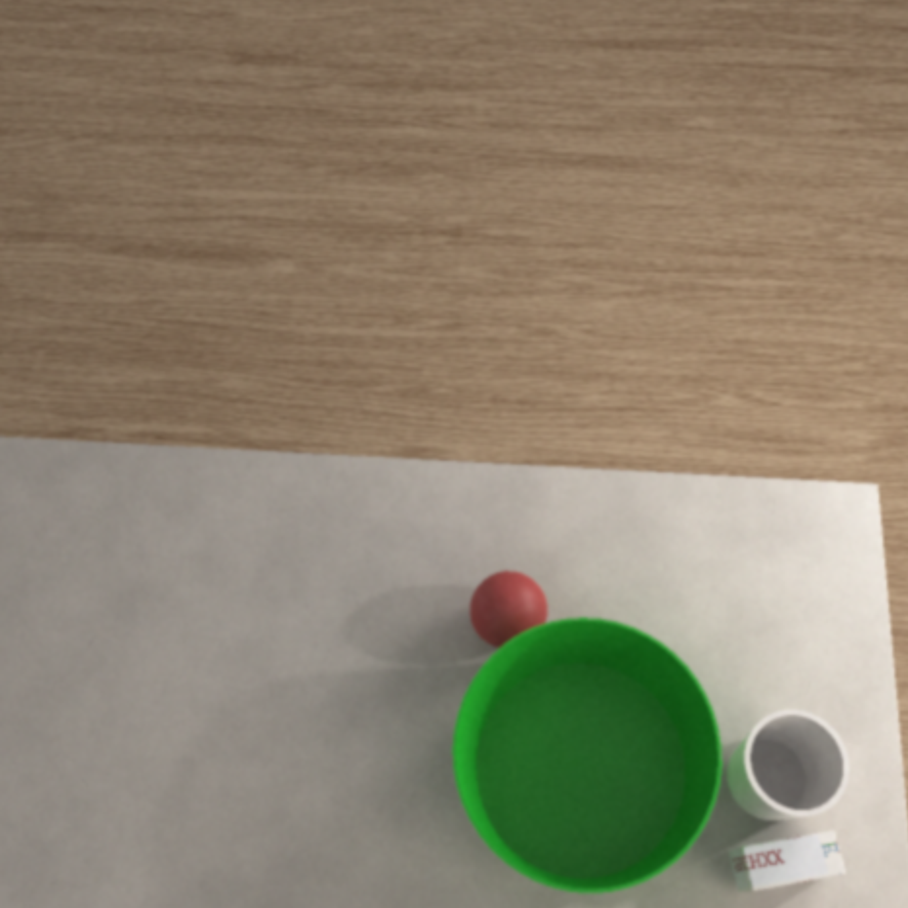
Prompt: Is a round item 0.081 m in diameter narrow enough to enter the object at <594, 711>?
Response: Yes

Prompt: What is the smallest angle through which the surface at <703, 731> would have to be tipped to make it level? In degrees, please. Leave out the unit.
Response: 86

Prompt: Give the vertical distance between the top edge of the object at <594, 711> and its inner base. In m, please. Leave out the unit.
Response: 0.090

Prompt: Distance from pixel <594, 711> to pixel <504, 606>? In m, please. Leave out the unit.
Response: 0.111

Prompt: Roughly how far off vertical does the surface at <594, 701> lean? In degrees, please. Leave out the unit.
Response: 90

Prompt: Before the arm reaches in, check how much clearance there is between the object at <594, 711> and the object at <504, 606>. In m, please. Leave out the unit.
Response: 0.011

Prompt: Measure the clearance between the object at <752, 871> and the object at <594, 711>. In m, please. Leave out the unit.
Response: 0.035

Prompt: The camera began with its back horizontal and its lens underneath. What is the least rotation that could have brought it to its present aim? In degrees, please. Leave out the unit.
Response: 26

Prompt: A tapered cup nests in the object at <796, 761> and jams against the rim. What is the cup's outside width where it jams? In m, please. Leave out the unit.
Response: 0.062

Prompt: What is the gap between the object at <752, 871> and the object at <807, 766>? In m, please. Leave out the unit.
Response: 0.012

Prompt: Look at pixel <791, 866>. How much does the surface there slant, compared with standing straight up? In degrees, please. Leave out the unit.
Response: 90

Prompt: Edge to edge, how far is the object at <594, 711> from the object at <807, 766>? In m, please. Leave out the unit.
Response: 0.017

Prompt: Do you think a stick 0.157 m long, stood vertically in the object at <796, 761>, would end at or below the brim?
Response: No

